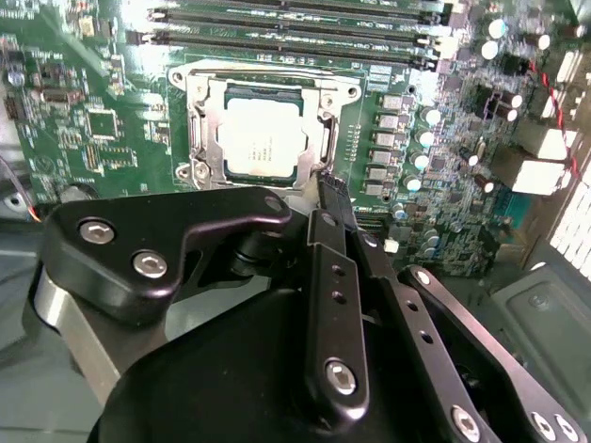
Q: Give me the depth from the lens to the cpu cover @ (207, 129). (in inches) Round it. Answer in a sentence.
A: The camera sees the cpu cover @ (207, 129) at a depth of 8 in.
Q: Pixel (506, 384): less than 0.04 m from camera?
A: no
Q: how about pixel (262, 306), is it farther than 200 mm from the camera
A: no
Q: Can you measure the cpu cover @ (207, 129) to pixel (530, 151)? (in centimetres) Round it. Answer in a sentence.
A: The real-world distance between the cpu cover @ (207, 129) and pixel (530, 151) is approximately 17 cm.
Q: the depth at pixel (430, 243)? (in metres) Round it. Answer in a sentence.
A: From the viewpoint of this photo, pixel (430, 243) is 0.24 m away.
